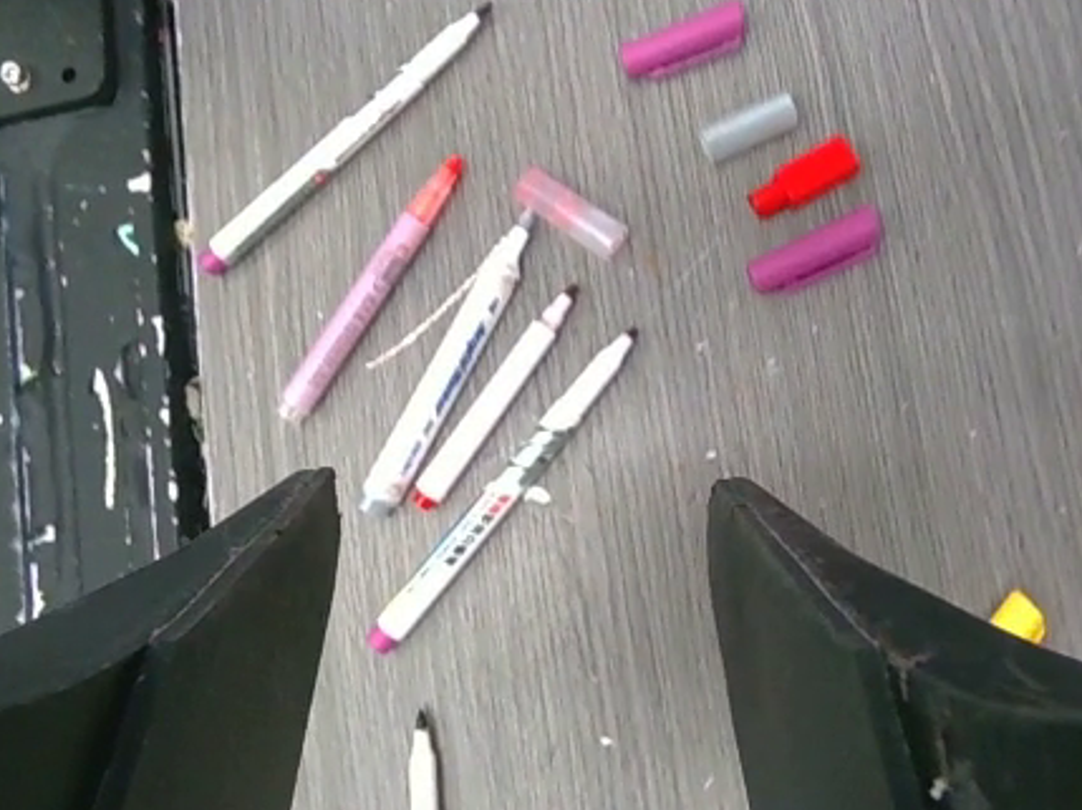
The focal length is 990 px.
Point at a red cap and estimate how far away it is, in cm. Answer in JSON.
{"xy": [826, 165], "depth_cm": 30.5}
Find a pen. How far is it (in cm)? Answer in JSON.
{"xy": [308, 175], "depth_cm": 34.7}
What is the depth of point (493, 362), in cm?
32.9
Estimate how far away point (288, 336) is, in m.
0.34
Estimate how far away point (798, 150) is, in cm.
31.8
